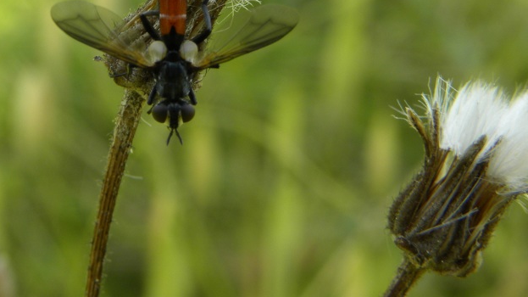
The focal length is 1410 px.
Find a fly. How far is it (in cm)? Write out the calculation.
Position in the image: (173, 39)
Edge pixels: (58, 25), (291, 29)
Span in the image = √((291 - 58)² + (29 - 25)²) = 233 px
Actual span ≈ 1.4 cm
Distance = focal length · actual span / span in the image = 1410 · 1.4 / 233 = 8.5 cm
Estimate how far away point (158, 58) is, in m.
0.08
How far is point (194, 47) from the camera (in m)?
0.09
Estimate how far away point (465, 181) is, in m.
0.08
